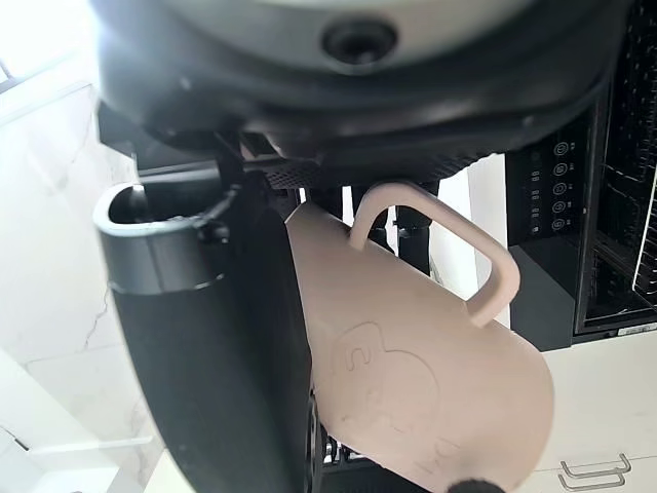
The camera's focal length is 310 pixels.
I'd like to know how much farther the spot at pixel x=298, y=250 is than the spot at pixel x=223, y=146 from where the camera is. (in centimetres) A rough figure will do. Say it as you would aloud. Four centimetres
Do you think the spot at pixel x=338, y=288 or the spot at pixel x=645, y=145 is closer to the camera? The spot at pixel x=338, y=288
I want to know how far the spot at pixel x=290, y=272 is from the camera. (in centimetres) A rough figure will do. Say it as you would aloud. Eight centimetres
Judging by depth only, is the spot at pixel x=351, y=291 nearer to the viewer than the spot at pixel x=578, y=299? Yes
